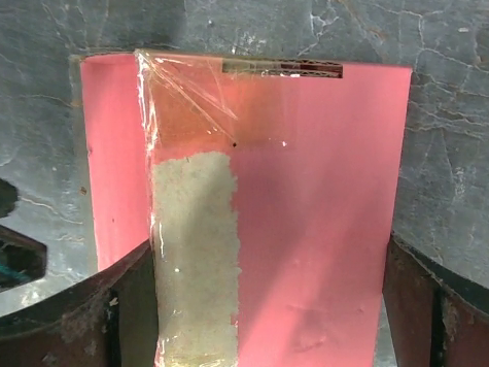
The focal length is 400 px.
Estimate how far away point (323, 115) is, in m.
0.120
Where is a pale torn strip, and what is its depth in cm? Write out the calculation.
Position in the image: (197, 268)
Edge pixels: (158, 289), (237, 287)
Apparent span = sqrt((237 - 158)^2 + (289 - 287)^2) = 79 px
True span ≈ 2.5 cm
Depth = focal length * true span / apparent span = 400 * 2.5 / 79 = 12.7 cm
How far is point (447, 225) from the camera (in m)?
0.155
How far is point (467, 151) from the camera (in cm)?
14.6
